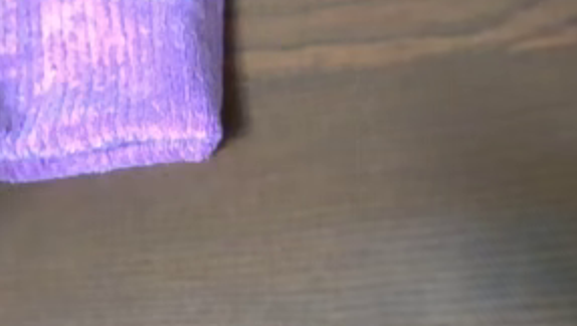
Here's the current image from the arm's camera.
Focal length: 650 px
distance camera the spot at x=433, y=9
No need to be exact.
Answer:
35 centimetres
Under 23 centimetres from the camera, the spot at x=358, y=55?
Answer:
no
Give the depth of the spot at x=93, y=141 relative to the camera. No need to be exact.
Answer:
34 centimetres
